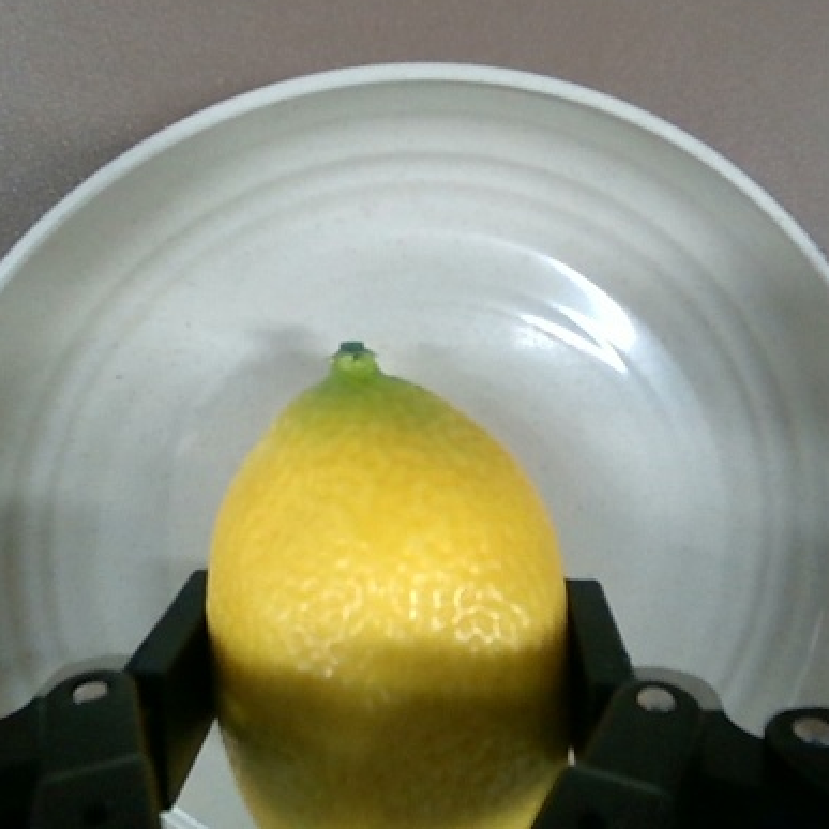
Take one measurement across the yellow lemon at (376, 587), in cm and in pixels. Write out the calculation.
Actual span ~ 5.9 cm
Endpoints: (206, 590), (564, 585)
Apparent span = sqrt((564 - 206)**2 + (590 - 585)**2) = 358 px
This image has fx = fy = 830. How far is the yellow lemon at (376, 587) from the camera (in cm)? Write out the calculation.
Depth = focal length * actual span / apparent span = 830 * 5.9 / 358 = 13.7 cm
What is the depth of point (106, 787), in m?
0.087
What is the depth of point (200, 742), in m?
0.138
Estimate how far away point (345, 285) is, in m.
0.165
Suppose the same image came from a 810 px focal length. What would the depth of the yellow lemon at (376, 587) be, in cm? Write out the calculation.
Depth = focal length * actual span / apparent span = 810 * 5.9 / 358 = 13.3 cm
